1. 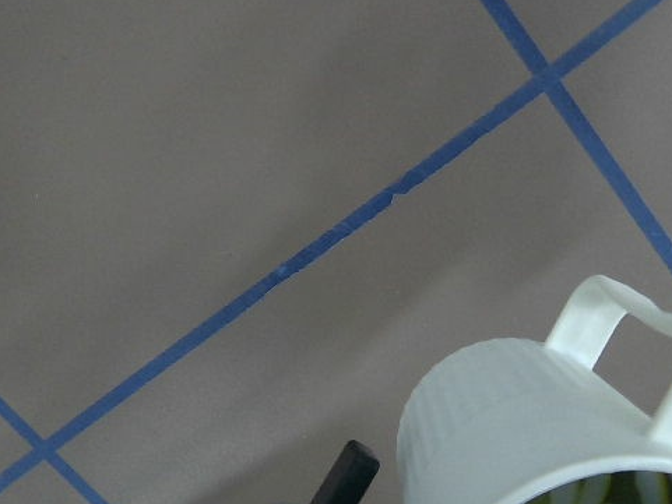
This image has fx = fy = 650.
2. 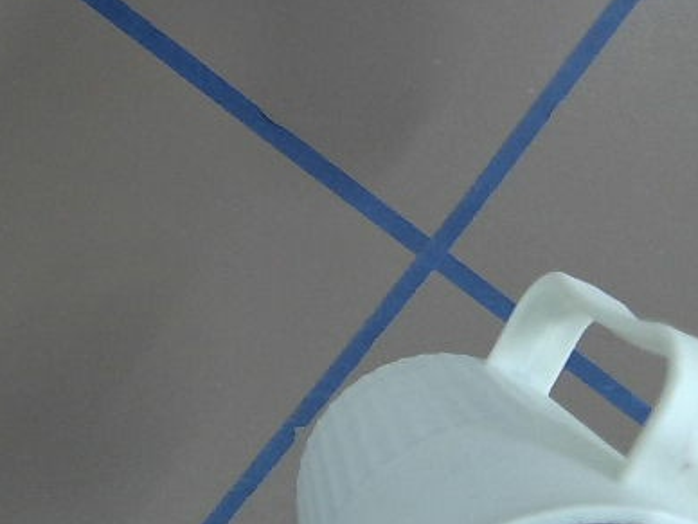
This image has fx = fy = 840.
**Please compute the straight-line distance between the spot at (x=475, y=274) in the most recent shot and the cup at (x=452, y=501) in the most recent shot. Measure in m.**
0.24 meters

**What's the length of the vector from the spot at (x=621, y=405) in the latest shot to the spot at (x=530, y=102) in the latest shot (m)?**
0.15 meters

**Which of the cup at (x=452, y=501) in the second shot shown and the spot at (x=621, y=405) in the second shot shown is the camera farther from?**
the spot at (x=621, y=405) in the second shot shown

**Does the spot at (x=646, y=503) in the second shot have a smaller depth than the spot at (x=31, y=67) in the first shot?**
yes

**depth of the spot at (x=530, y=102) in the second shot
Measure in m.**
0.38 meters

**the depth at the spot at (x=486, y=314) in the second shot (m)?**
0.39 meters

